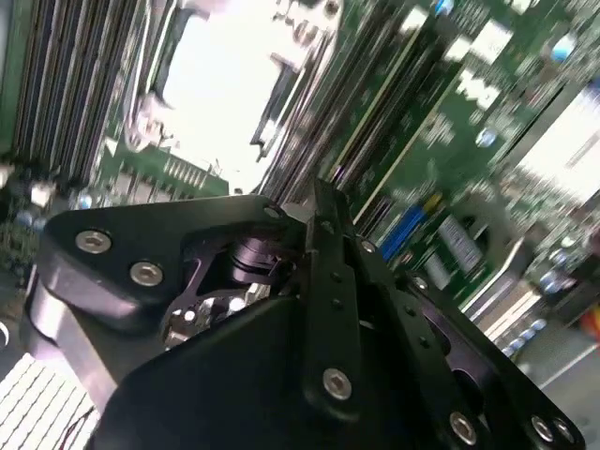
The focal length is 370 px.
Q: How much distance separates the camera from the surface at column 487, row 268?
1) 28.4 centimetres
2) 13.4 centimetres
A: 2) 13.4 centimetres
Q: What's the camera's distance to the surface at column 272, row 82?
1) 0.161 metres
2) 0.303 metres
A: 1) 0.161 metres
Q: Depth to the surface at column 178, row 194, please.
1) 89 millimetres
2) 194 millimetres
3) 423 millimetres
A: 2) 194 millimetres
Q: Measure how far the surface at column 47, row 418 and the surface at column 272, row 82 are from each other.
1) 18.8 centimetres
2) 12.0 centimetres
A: 1) 18.8 centimetres
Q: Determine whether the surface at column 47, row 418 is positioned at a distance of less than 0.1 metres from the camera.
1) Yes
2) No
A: 2) No
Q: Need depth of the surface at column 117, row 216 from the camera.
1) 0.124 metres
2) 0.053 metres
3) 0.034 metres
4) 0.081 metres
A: 4) 0.081 metres
